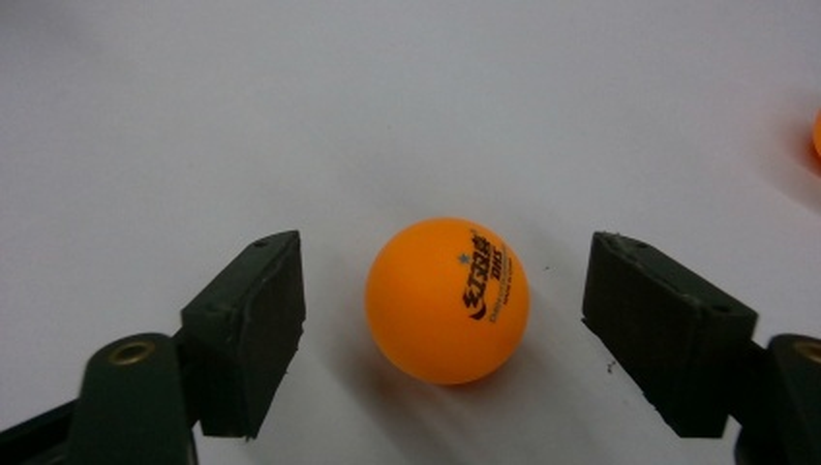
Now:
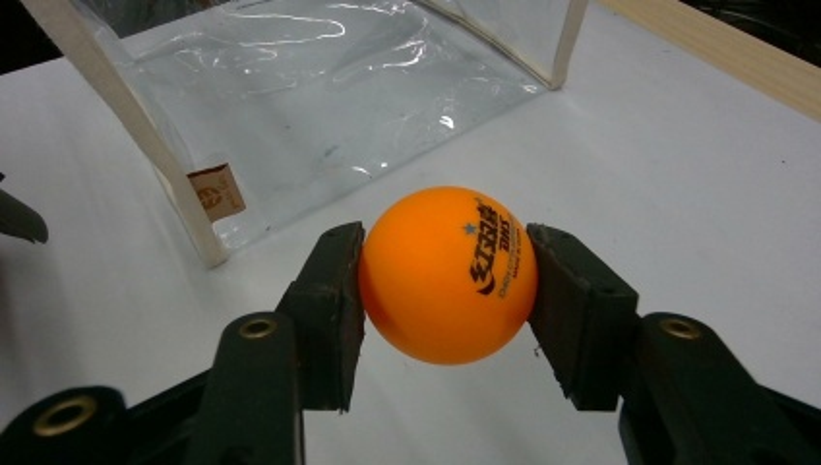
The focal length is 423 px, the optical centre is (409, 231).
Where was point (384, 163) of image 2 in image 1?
out of view
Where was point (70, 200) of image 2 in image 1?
out of view
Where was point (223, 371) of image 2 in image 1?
on the gripper
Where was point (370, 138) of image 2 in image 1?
out of view
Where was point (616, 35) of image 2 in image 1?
out of view
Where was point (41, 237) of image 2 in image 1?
moved
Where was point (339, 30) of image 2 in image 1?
out of view
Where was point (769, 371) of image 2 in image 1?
out of view
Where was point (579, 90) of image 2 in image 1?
out of view
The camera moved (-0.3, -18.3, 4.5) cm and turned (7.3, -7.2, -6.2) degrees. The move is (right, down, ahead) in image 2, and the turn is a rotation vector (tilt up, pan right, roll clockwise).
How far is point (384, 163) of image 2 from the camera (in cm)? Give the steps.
In image 1: out of view, so can't triangulate
Estimated depth ≈ 25.2 cm
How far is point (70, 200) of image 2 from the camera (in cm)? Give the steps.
In image 1: out of view, so can't triangulate
Estimated depth ≈ 24.0 cm
